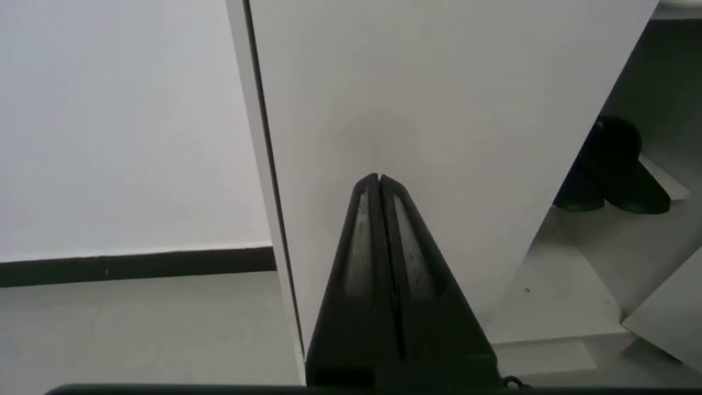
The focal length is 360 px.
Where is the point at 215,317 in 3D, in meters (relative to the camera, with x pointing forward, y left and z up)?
(0.709, 0.262, -0.228)

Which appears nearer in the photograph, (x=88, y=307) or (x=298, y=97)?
(x=298, y=97)

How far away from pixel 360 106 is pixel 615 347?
646mm

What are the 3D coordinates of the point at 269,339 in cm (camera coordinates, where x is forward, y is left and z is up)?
(68.0, 15.0, -26.1)

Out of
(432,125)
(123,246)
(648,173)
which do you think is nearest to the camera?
(432,125)

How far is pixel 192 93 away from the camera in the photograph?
1.726ft

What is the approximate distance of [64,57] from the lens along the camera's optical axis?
482 mm

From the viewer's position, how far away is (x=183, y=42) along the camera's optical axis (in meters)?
0.479

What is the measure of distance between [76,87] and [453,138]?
1.759ft

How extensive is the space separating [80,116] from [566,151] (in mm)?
635

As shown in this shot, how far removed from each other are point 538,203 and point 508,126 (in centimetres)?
10.0

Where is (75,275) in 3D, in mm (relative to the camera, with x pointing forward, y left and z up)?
(748, 570, -155)

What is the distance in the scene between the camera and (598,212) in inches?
23.88

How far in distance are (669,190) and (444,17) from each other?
1.442 feet

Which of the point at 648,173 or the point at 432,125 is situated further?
the point at 648,173

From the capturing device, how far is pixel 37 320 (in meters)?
0.704

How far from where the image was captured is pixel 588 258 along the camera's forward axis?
637mm

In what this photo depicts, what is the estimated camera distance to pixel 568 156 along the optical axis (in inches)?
11.48

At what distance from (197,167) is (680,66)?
707 millimetres

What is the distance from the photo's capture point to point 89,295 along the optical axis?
0.739 m

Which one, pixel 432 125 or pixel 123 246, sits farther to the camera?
pixel 123 246

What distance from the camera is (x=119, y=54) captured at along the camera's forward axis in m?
0.483

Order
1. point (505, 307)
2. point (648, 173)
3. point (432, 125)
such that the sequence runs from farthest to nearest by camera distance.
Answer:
point (505, 307) → point (648, 173) → point (432, 125)
